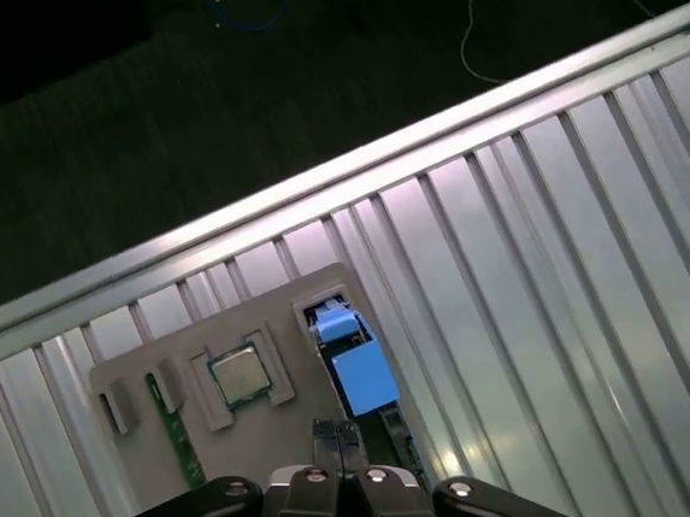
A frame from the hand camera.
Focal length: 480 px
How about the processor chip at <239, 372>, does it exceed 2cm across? Yes
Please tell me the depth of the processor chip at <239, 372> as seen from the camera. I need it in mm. 332
